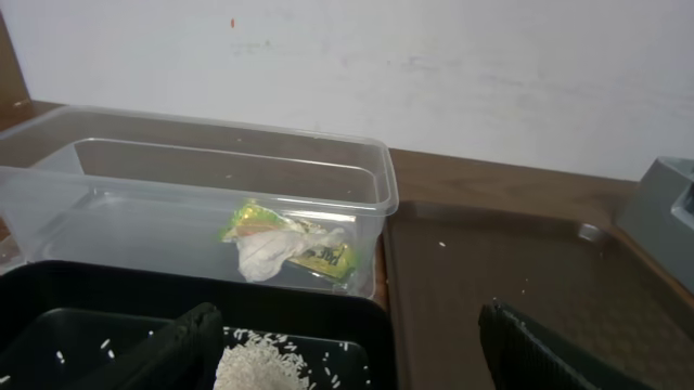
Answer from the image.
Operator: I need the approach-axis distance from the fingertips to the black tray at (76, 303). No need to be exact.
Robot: 13 cm
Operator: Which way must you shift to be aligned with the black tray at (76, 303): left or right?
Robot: Left
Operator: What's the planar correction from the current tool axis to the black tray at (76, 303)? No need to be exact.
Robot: Left: 21 cm; down: 12 cm
